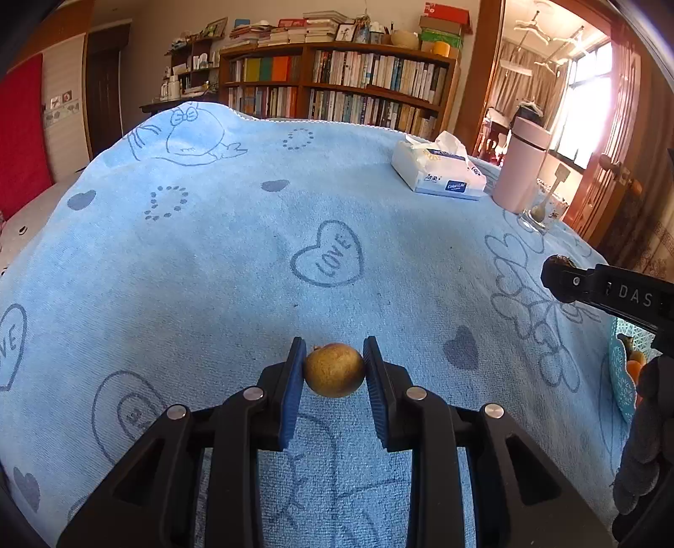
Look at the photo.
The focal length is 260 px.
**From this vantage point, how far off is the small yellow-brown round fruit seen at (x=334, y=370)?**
10.2 centimeters

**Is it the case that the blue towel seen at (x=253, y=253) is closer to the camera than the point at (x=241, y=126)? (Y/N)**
Y

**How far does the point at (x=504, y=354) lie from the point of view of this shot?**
16.3 centimeters

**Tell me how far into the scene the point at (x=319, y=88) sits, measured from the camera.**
120.4 centimeters

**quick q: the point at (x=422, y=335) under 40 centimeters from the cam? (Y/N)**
Y

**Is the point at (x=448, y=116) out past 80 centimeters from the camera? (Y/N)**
Y

